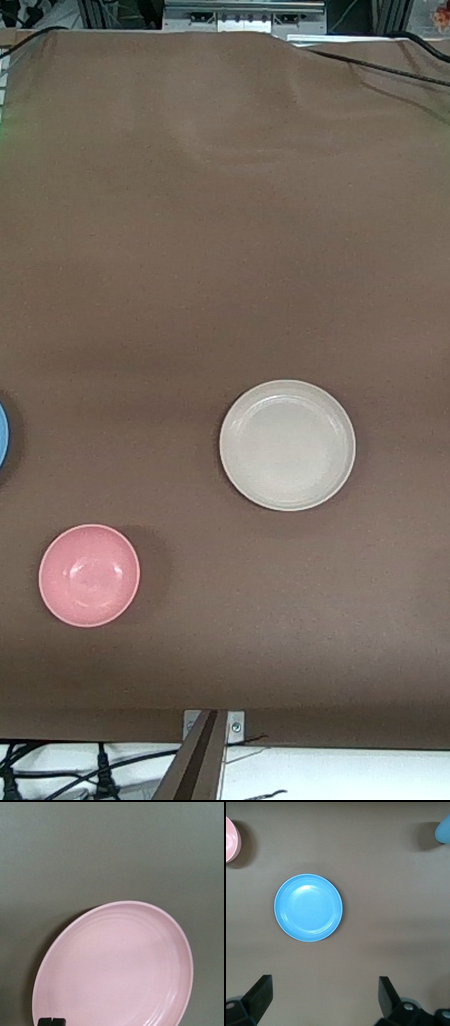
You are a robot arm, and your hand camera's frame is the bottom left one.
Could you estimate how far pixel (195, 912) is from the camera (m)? 0.38 m.
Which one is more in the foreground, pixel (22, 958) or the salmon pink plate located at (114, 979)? Pixel (22, 958).
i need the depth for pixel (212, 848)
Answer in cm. 38 cm.
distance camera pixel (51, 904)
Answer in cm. 27 cm.
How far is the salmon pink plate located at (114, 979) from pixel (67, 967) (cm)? 6 cm.
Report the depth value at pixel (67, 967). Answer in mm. 285 mm.
